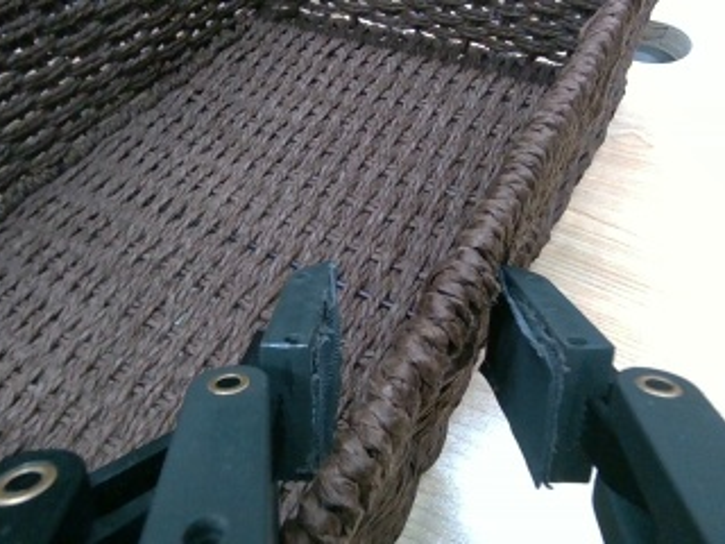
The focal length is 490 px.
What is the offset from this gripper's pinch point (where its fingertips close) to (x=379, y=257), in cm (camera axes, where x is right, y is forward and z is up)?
(-0.4, 10.3, 1.3)

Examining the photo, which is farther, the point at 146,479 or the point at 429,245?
the point at 429,245

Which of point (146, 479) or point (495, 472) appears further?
point (495, 472)

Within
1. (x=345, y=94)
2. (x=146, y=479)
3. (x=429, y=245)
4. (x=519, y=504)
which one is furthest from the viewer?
(x=345, y=94)

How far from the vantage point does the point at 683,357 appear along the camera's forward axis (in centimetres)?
19.1

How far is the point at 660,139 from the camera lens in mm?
259

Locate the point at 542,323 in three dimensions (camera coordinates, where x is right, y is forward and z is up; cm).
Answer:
(2.9, 7.9, -0.8)

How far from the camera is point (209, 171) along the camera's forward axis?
10.21 inches

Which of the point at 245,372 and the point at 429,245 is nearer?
the point at 245,372

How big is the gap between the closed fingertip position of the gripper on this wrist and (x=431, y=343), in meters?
0.031

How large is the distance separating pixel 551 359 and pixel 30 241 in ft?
0.844

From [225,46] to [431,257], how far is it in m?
0.221

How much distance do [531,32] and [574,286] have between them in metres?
0.148

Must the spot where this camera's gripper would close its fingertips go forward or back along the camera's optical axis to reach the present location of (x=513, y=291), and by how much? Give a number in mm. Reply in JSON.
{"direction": "back", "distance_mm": 21}

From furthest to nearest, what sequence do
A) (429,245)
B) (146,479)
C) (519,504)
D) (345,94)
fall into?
(345,94), (429,245), (519,504), (146,479)

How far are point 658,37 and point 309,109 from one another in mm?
229

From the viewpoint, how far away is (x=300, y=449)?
0.074 m

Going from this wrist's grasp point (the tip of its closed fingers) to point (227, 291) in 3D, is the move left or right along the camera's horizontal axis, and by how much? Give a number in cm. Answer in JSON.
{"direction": "left", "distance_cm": 6.9}

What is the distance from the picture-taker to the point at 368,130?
26.4cm

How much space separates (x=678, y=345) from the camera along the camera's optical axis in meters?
0.193

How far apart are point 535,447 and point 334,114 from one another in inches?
9.21

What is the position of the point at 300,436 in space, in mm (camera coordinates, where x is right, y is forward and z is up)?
(-9, 74, -25)

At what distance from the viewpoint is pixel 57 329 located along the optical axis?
21.1 centimetres

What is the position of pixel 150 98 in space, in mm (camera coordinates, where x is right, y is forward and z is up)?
(-127, 298, 104)

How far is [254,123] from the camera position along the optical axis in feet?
0.913

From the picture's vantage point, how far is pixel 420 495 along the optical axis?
172 millimetres
